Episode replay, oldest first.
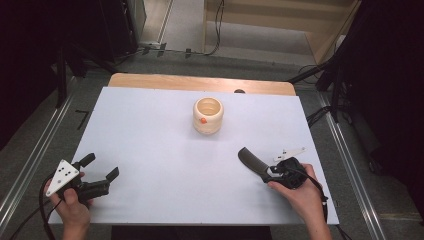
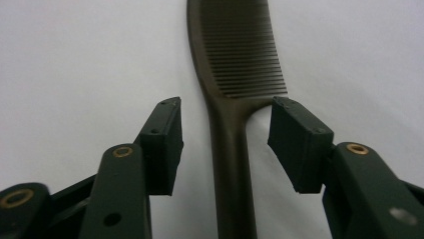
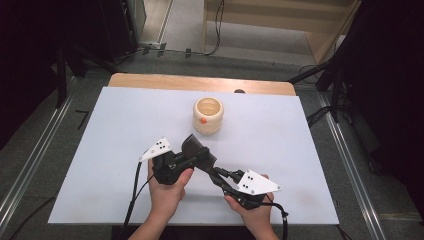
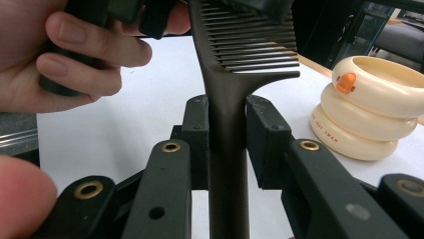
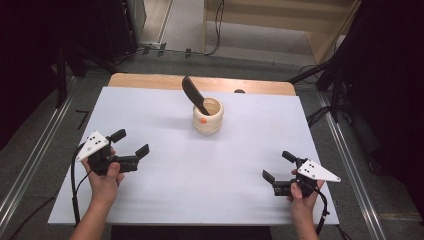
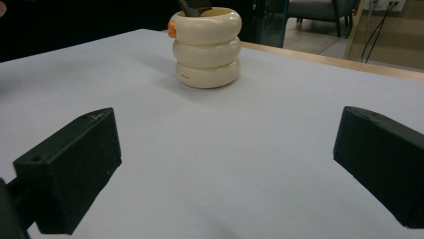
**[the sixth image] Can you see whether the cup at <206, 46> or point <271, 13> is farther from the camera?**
Point <271, 13>

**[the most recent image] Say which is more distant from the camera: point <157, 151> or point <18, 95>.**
Point <18, 95>

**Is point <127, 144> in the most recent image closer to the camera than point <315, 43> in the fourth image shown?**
Yep

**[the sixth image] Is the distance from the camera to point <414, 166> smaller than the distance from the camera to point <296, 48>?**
Yep

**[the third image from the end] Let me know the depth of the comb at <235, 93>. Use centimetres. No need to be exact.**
10 cm

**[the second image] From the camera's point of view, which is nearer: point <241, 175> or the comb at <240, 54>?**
Point <241, 175>

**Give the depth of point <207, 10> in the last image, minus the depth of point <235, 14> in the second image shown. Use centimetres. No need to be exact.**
21 cm

